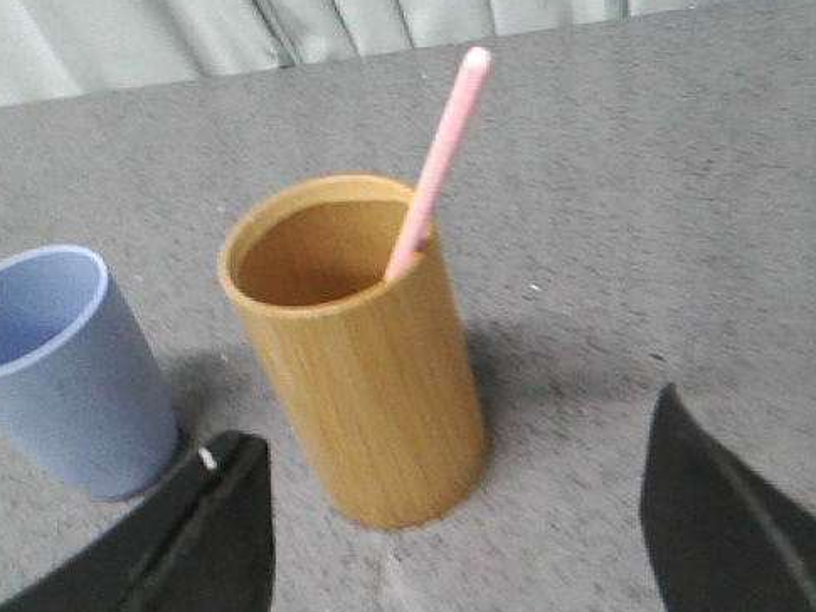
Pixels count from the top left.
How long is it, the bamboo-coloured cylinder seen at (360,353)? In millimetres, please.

151

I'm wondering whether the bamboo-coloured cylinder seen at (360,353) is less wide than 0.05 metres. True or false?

false

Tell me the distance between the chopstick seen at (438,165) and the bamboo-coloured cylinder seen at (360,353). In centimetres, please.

7.4

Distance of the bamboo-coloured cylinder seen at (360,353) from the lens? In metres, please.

0.288

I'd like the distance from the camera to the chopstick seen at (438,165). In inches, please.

10.2

